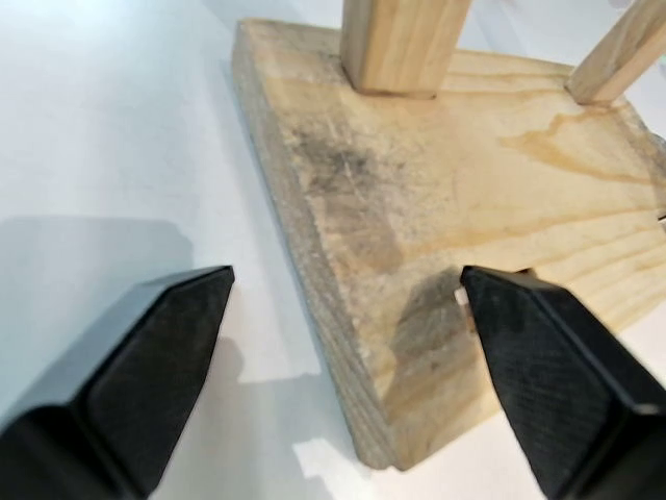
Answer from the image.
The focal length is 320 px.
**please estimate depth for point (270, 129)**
10.2cm

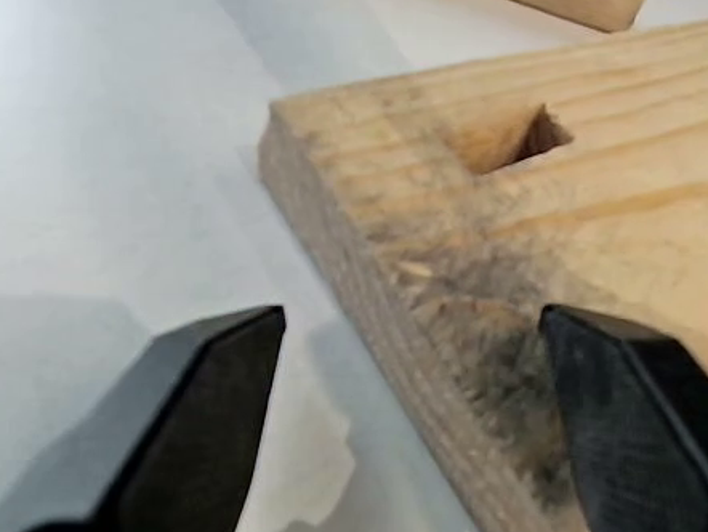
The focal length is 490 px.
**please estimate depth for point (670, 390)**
5.8cm

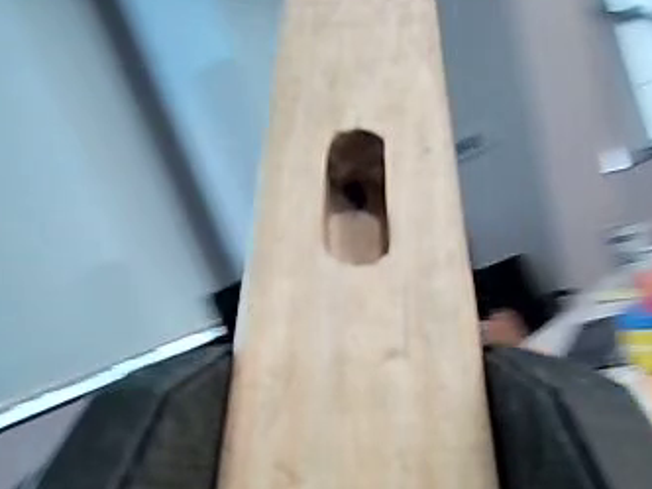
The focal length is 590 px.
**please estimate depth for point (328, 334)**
8.5cm

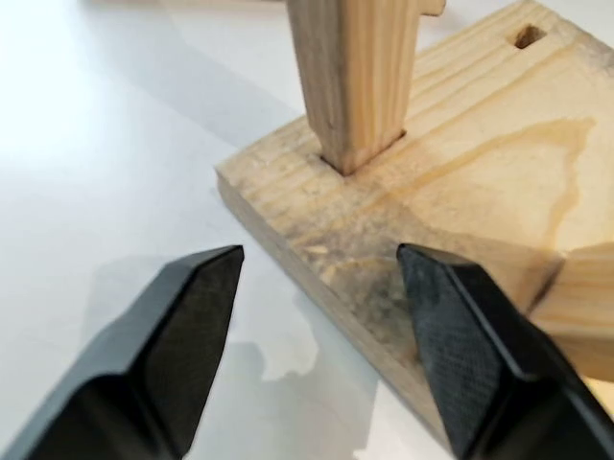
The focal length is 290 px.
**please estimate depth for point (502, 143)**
12.9cm

